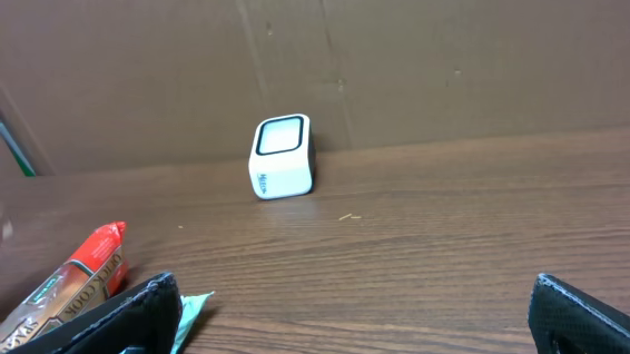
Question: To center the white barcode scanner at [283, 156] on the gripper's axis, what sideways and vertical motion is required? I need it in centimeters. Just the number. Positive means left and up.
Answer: (10.4, -14.0)

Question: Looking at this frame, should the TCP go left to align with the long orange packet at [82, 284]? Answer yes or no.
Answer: yes

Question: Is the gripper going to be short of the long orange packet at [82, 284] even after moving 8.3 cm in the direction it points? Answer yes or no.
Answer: yes

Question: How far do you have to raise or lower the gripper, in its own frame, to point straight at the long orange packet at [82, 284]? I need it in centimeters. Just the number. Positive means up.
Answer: -18.7

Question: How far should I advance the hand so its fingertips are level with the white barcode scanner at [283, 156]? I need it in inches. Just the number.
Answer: 16.0

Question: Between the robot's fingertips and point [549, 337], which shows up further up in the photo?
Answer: the robot's fingertips

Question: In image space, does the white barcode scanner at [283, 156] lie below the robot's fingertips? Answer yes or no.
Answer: no

